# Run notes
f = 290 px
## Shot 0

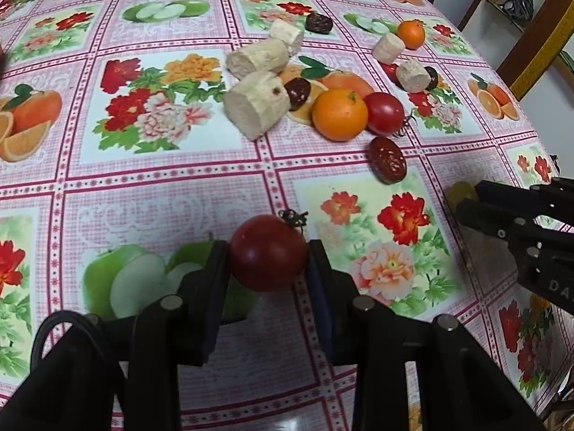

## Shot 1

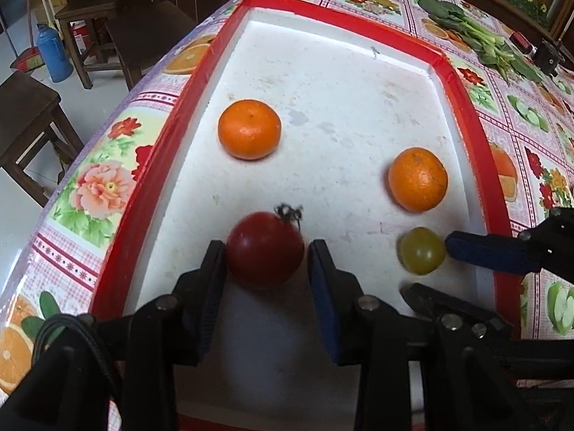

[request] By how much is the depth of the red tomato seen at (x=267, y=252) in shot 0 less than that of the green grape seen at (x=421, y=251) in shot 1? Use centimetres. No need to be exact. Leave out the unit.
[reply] 2
